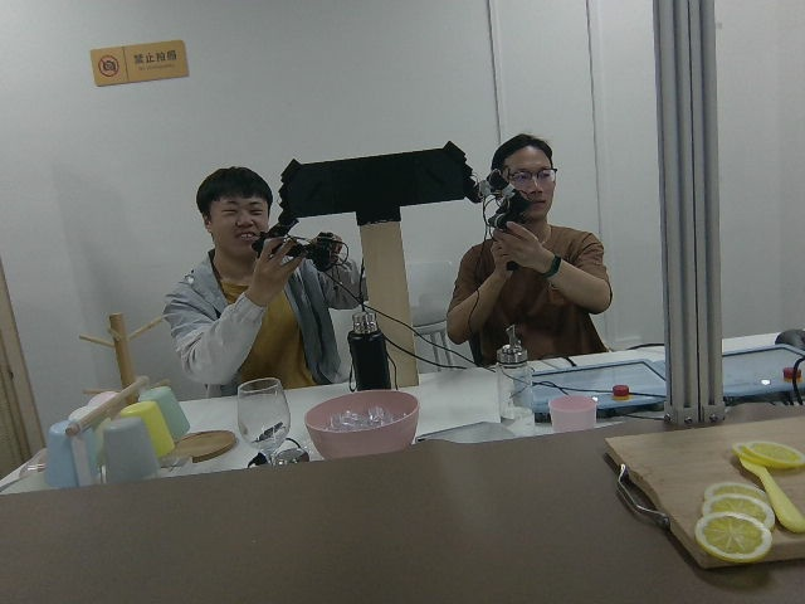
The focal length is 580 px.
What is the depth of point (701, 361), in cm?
74.0
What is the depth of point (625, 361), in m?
1.262
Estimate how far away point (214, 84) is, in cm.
252.7
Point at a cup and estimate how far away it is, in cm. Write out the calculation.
Location: (571, 412)
Endpoints: (550, 415), (596, 410)
Span in pixels = sqrt((596 - 550)^2 + (415 - 410)^2) = 46 px
Real span ≈ 6.9 cm
Depth = focal length * real span / span in pixels = 580 * 6.9 / 46 = 87.0 cm
